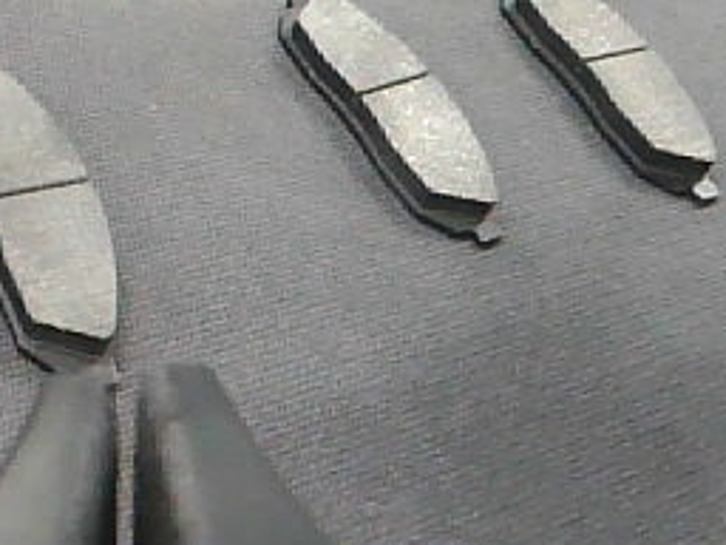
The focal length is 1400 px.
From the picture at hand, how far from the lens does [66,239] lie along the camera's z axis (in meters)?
0.389

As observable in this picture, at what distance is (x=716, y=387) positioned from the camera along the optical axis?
46.0 centimetres

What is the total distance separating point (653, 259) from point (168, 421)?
0.387m

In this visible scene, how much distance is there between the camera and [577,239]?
18.86 inches

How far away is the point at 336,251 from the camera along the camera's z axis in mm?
439

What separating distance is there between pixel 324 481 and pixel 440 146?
13.1 centimetres

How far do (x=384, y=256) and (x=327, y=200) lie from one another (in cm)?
2.6

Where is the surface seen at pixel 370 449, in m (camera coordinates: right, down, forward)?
(0.001, 0.048, 0.399)

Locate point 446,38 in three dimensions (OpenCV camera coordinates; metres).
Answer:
(0.031, -0.086, 0.523)

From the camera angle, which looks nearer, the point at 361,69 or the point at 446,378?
the point at 446,378

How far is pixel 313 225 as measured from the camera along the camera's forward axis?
442mm

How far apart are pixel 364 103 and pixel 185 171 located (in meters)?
0.069

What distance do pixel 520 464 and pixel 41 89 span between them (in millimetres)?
184

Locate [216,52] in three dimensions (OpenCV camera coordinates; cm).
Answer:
(-4.9, -7.5, 47.7)

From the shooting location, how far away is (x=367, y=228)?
0.449 metres

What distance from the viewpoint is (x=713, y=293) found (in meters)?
0.485

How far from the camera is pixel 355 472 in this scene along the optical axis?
0.392m

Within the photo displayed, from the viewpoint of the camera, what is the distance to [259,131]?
460 millimetres

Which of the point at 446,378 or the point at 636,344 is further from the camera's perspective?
the point at 636,344

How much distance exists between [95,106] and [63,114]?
0.039ft
